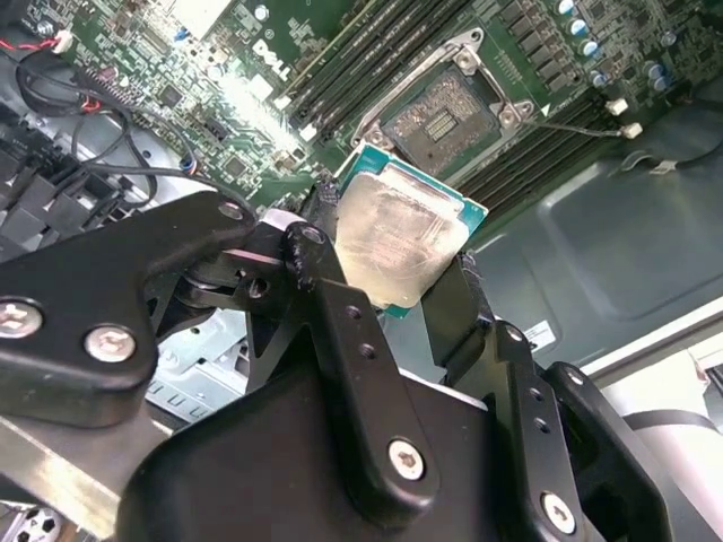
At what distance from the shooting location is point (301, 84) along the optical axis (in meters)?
0.27

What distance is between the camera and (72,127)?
285 mm

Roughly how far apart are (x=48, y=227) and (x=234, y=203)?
0.21m

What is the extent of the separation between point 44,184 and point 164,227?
7.96 inches

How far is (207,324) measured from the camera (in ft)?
0.93

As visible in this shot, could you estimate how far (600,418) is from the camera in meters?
0.10

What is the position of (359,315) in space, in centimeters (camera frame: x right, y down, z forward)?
(0.0, 0.9, 8.7)

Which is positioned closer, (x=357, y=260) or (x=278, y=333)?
(x=278, y=333)

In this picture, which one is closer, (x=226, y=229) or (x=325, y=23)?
(x=226, y=229)

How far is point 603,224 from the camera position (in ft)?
0.89

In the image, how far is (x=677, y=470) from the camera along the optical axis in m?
0.31

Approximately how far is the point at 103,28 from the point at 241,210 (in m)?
0.23

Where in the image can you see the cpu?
(401,237)

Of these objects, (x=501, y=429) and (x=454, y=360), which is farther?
(x=454, y=360)

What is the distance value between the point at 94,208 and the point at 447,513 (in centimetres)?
25.6

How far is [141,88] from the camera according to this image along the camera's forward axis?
28.0 centimetres

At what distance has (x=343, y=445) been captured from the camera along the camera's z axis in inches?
2.55

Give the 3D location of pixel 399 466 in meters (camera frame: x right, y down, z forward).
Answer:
(0.005, 0.027, 0.061)
